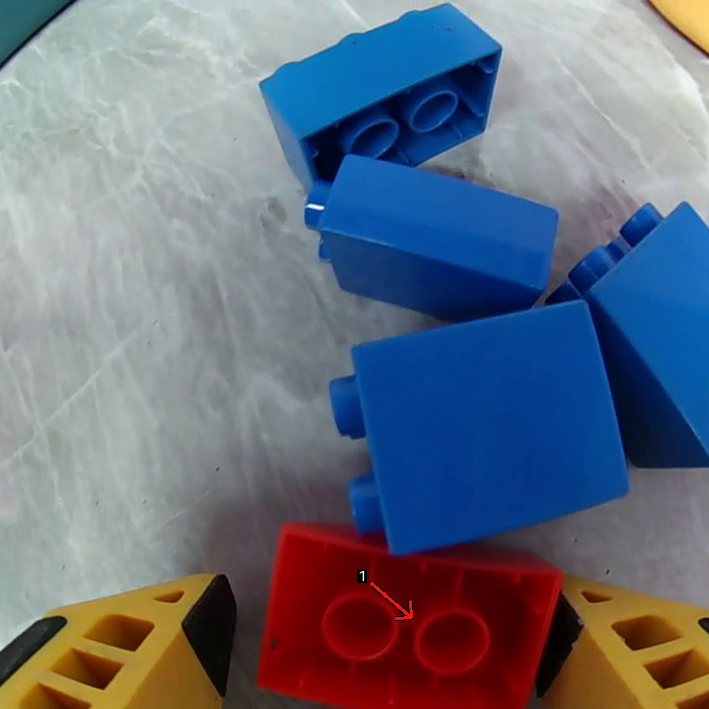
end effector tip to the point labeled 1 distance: 2 centimeters
